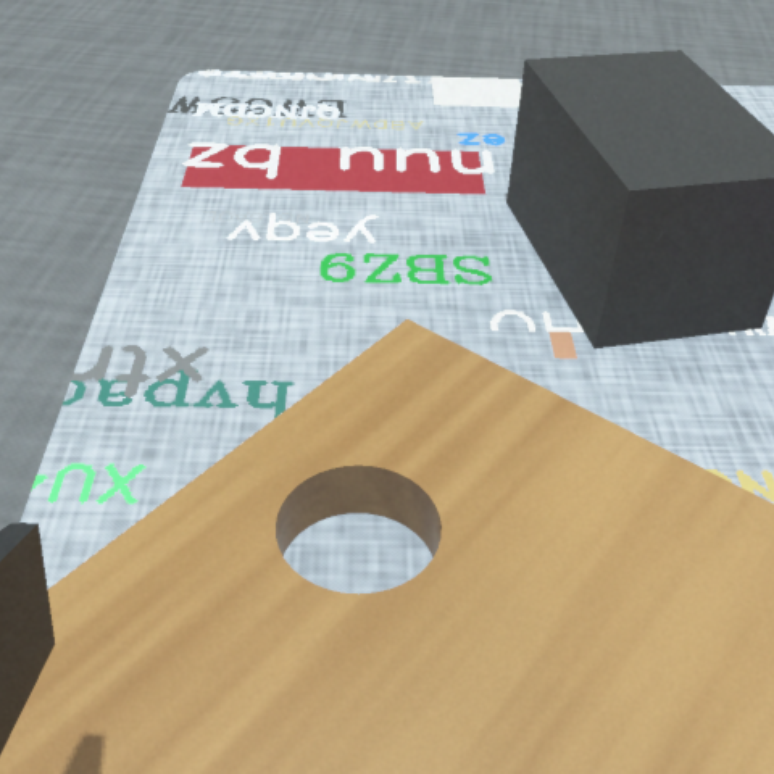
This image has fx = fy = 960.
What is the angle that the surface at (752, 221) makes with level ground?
90°.

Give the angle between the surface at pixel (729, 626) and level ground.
0°.

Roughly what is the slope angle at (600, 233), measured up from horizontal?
90°.

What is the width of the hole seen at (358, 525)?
1.2 in.

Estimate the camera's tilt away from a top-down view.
49°.

